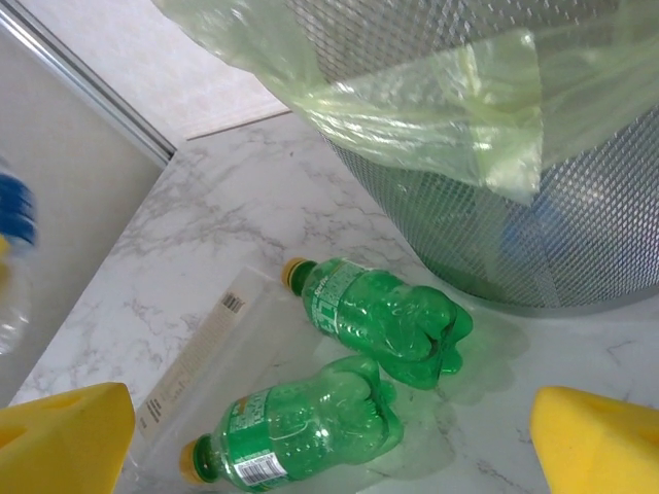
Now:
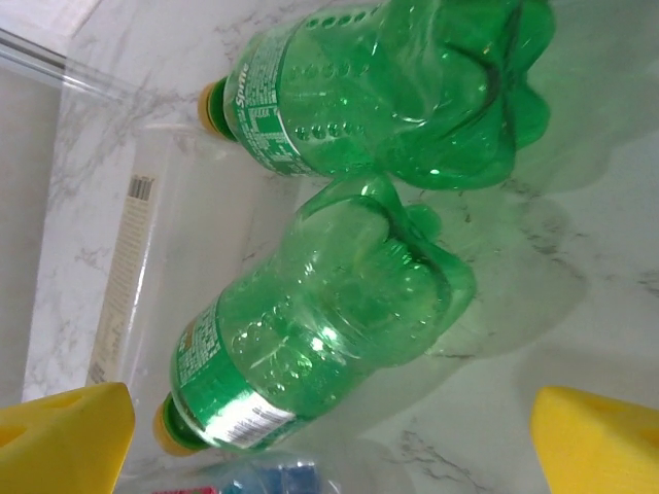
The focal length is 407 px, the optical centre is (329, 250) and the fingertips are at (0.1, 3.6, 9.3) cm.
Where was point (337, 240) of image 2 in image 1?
[344, 390]
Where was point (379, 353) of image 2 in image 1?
[346, 453]
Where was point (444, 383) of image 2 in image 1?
[370, 487]
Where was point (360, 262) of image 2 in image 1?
[351, 405]
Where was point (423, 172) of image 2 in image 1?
[395, 369]
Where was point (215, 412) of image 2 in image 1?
[243, 456]
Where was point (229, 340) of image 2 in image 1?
[270, 418]
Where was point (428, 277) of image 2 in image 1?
[380, 423]
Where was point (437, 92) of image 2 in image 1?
[409, 342]
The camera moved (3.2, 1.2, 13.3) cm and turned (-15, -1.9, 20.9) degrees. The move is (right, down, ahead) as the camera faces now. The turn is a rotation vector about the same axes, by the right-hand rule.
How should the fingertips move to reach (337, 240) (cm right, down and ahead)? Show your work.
In image 1: (344, 390)
Lens distortion: small
With the camera's turn undone = (344, 390) rotated by (15, 1.9, -20.9) degrees = (384, 265)
Shift in x = 384 - 337 = 47 px
Pixels from centre = 384 - 329 = 55 px
Depth = (focal length * move right - pixels from centre * move ahead) / shift = (407 * 3.2 - 55 * 13.3) / 47 = (1302.4 - 731.5) / 47 = 570.9 / 47 = 12.1 cm
Right of the camera = (x - centre x) * depth / focal length = (337 - 329) * 12.1 / 407 = 0.2 cm
Down from the camera = (y - centre y) * depth / focal length = (240 - 250) * 12.1 / 407 = -0.3 cm
Offset = (right, down, depth) - fingertips = (0.2, -0.3, 12.1) - (0.1, 3.6, 9.3) = (0.1, -3.9, 2.8) cm
Between the fingers? no
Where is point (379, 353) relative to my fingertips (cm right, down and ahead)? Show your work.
In image 1: (346, 453)
Lens distortion: small, but the parallax is too slight for a reliable depth
Estimated depth ≈ 11.7 cm
Right of the camera = (x - centre x) * depth / focal length = (379 - 329) * 11.7 / 407 = 1.4 cm
Down from the camera = (y - centre y) * depth / focal length = (353 - 250) * 11.7 / 407 = 3.0 cm
Offset = (right, down, depth) - fingertips = (1.4, 3.0, 11.7) - (0.1, 3.6, 9.3) = (1.3, -0.6, 2.4) cm
Between the fingers? no
